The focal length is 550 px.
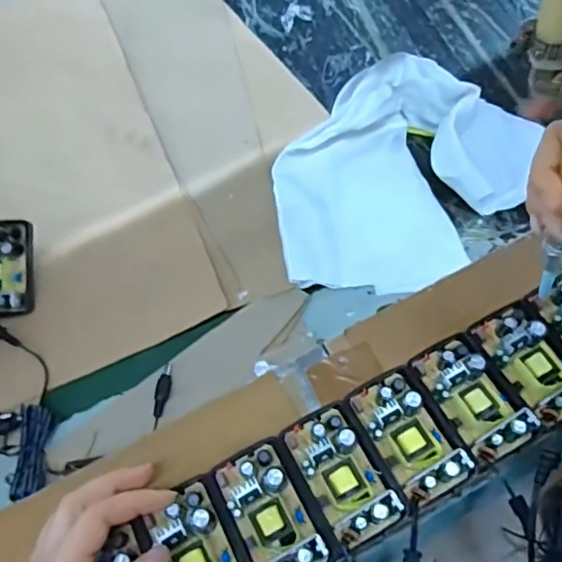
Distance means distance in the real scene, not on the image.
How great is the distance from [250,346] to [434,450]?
0.544 ft

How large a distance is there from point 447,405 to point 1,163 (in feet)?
1.664

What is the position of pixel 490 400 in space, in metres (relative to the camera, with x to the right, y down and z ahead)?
(0.131, 0.075, 0.342)

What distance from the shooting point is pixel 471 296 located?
0.396 metres

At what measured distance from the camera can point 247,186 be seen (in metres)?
0.511

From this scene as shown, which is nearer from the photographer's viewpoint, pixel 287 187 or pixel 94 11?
pixel 287 187

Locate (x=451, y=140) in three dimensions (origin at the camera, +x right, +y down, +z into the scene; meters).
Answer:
(0.146, -0.120, 0.470)

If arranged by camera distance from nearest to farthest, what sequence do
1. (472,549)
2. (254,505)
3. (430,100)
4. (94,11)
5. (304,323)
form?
(254,505), (472,549), (304,323), (430,100), (94,11)

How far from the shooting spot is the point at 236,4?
2.079 ft

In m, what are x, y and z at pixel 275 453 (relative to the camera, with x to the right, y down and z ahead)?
(-0.003, 0.110, 0.348)

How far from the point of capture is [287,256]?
0.459m

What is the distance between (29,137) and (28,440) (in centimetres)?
35.2

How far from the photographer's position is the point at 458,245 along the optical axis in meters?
0.470

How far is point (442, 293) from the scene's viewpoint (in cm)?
40.1

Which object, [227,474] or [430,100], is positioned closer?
[227,474]

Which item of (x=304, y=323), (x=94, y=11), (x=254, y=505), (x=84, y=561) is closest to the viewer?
(x=84, y=561)

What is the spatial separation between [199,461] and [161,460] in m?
0.025

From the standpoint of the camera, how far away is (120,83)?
56.0cm

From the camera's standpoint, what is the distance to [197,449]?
0.366m

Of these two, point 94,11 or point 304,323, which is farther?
point 94,11

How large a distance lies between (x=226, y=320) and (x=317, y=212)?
0.125 meters

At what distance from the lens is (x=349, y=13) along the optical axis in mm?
619
